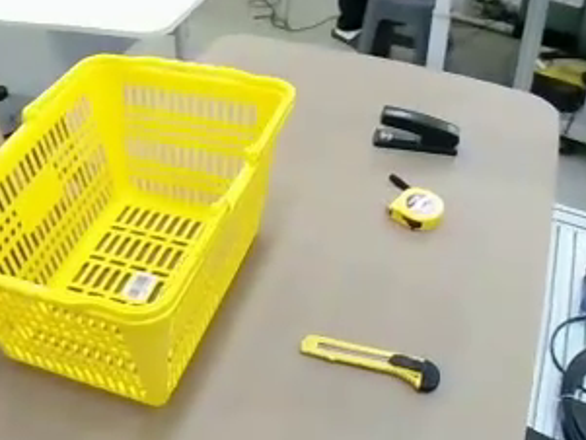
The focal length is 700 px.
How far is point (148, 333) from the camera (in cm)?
54.8
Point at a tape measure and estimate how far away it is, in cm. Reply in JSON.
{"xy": [413, 207], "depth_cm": 83.3}
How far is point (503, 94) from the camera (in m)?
1.032
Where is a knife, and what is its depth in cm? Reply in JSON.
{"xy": [370, 365], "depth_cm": 70.0}
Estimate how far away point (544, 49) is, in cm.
251.0
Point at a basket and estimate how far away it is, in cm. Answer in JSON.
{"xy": [111, 222], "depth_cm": 85.1}
